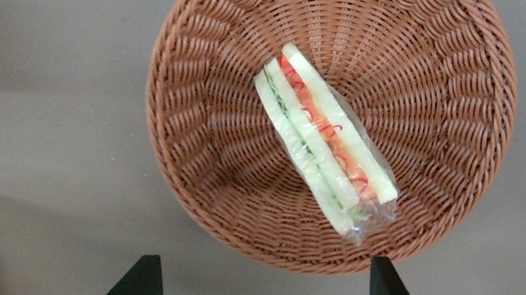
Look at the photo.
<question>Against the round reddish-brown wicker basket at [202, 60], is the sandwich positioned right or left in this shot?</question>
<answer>right</answer>
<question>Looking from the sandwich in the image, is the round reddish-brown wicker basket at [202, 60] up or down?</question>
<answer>up</answer>
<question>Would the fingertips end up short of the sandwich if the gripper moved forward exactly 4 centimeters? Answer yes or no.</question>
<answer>Yes</answer>
